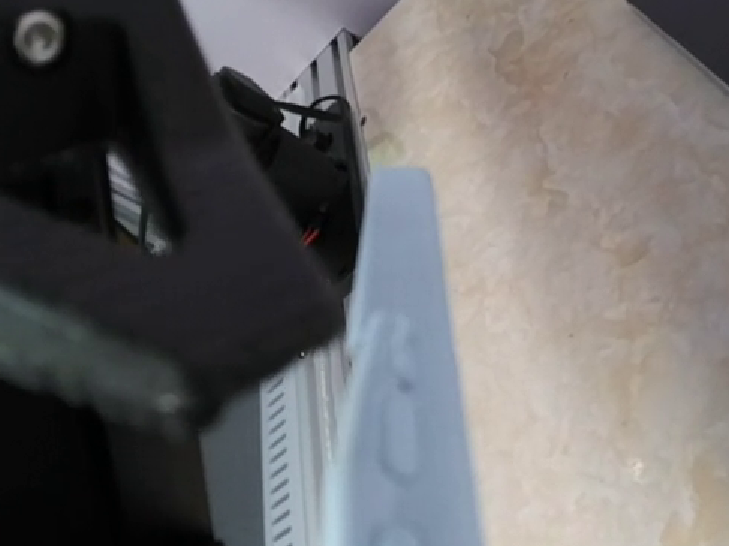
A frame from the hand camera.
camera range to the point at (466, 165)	46 cm
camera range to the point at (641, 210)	33 cm
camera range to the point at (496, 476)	33 cm
